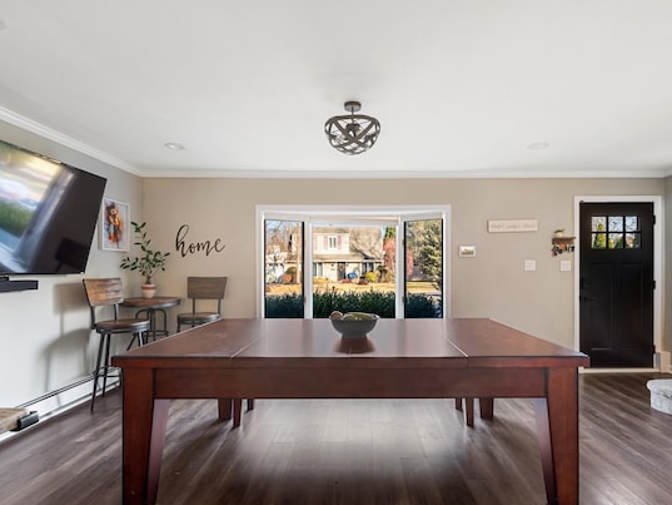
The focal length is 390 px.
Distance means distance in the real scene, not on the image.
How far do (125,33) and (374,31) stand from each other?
121cm

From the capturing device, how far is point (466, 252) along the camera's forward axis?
14.9ft

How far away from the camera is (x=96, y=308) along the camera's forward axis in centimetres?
398

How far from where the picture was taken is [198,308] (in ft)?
15.4

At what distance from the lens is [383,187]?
184 inches

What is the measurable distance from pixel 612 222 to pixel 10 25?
550 centimetres

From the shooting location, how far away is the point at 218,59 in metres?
2.22

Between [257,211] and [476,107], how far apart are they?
2.82 m

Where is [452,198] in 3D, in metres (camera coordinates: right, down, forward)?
(1.41, -0.64, 4.62)

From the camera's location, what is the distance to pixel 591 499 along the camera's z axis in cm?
186

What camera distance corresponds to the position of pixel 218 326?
2.72 metres

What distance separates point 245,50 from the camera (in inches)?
83.4

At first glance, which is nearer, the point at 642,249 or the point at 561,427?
the point at 561,427

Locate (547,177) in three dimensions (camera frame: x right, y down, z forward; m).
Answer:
(2.52, -0.89, 4.51)

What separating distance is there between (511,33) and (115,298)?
384 cm

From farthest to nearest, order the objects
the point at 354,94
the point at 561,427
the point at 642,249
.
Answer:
the point at 642,249 → the point at 354,94 → the point at 561,427

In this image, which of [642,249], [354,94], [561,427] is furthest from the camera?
[642,249]

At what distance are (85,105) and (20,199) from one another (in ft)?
2.67

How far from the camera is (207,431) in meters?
2.84

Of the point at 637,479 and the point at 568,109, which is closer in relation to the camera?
the point at 637,479

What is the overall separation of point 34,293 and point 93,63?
1.97 m

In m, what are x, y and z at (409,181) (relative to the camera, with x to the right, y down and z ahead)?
(0.90, -0.85, 4.66)
